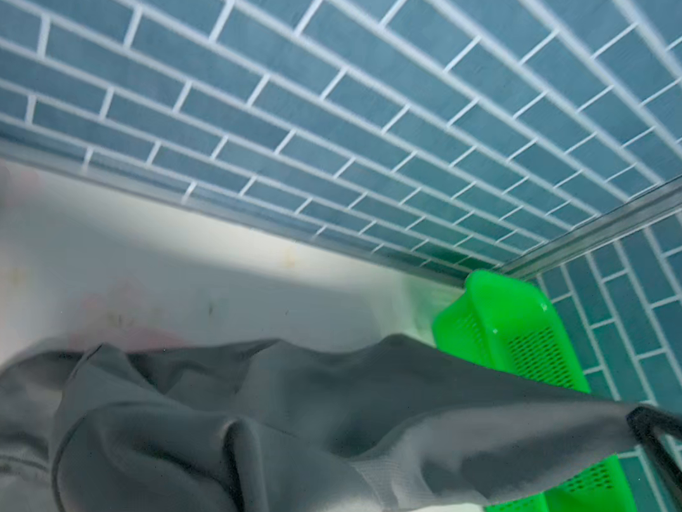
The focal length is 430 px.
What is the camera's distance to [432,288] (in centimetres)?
79.7

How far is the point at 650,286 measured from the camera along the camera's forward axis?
757 mm

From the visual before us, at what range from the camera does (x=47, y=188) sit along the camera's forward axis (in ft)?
1.222

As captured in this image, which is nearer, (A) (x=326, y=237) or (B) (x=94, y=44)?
(B) (x=94, y=44)

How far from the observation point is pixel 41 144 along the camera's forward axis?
1.334 feet

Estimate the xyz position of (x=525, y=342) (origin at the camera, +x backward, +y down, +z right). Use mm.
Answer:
(-811, 146, 308)

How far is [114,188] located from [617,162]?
0.701 metres

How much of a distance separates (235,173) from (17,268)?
0.273m

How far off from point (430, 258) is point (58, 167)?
666 mm

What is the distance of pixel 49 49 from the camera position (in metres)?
0.333

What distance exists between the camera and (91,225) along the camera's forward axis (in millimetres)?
387

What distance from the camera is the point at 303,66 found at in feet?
1.399

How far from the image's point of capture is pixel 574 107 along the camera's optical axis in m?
0.585

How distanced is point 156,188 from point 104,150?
67mm

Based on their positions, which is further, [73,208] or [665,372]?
[665,372]

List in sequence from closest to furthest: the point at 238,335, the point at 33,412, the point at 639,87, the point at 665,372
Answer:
the point at 33,412, the point at 238,335, the point at 639,87, the point at 665,372

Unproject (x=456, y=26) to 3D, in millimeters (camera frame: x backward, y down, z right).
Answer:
(-437, -192, 97)

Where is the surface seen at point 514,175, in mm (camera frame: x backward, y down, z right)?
(-691, -103, 239)

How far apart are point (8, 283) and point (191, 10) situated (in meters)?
0.262

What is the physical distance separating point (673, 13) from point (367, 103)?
0.287 meters

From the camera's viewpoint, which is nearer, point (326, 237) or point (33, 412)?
point (33, 412)

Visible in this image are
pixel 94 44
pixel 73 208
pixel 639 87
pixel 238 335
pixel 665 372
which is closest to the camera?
pixel 94 44

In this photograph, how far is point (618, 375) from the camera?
0.762m
